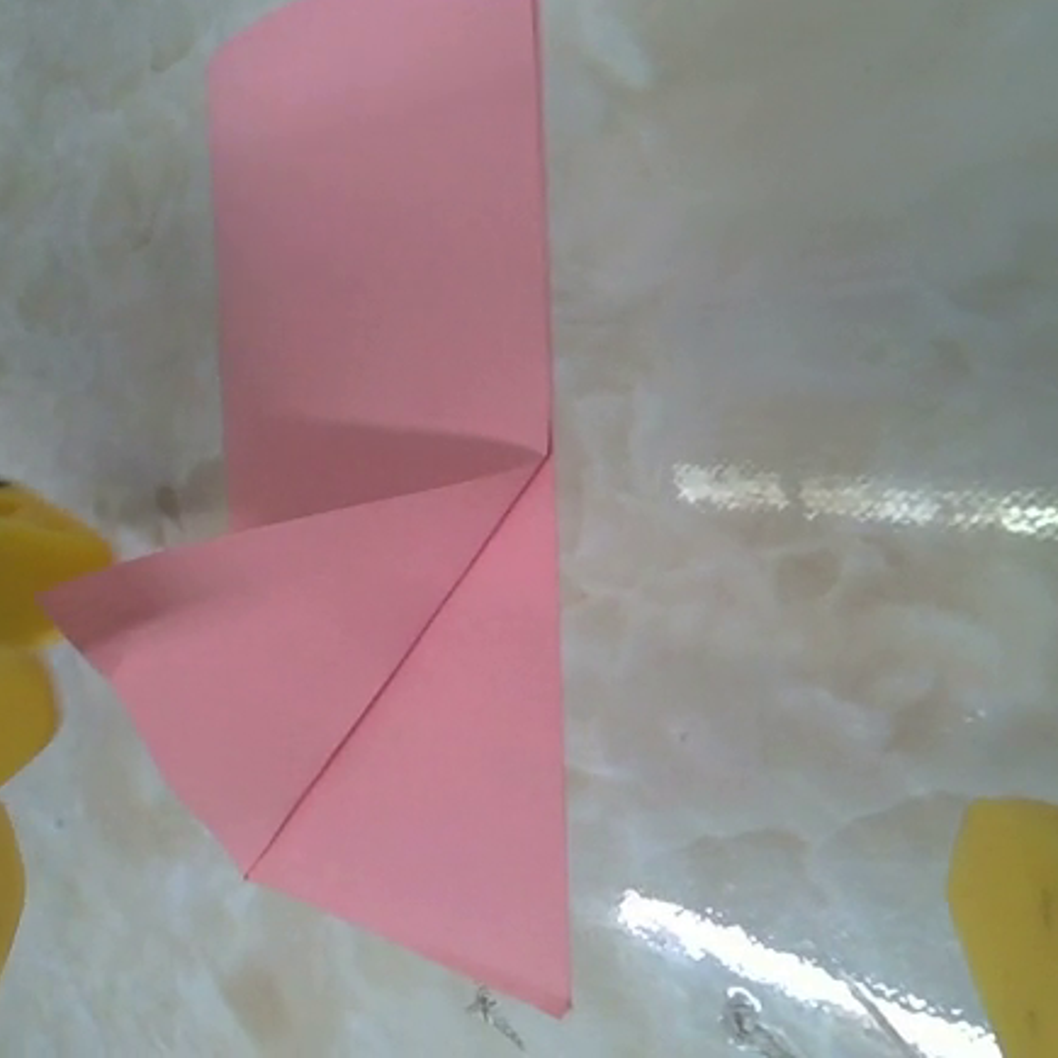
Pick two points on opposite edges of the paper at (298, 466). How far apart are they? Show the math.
Physical span: about 19.3 cm
Opposite edges: (284, 8), (312, 900)
Span in pixels = sqrt((312 - 284)^2 + (900 - 8)^2) = 892 px
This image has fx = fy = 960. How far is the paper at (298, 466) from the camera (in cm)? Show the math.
Distance = focal length * physical span / span in pixels = 960 * 19.3 / 892 = 20.8 cm
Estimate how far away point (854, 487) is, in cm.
12.6
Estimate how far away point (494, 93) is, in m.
0.167
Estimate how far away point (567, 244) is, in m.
0.157
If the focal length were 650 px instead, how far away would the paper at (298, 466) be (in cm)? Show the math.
Distance = focal length * physical span / span in pixels = 650 * 19.3 / 892 = 14.1 cm
